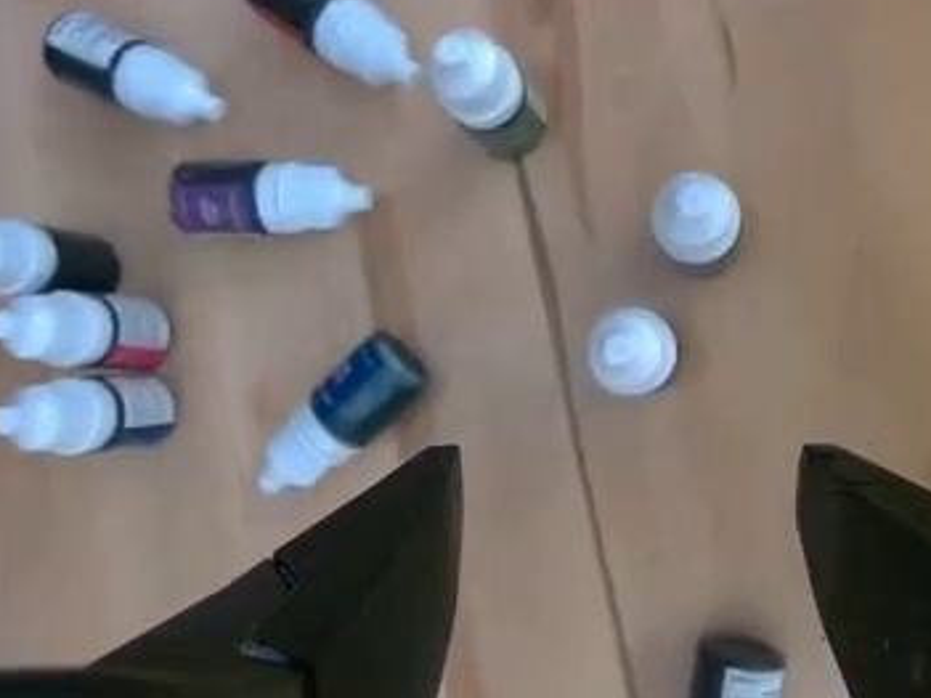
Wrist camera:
Would shifting the tiny food coloring bottle at (372,388) to the right, in the camera's view, reduce its clearance from the small white-capped bottle at (102,59)? Return JSON.
=> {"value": "no"}
Suppose the image is rotated so its left edge becomes the top edge. Would the small white-capped bottle at (102,59) be above or below the tiny food coloring bottle at (372,388)? Return JSON.
=> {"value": "above"}
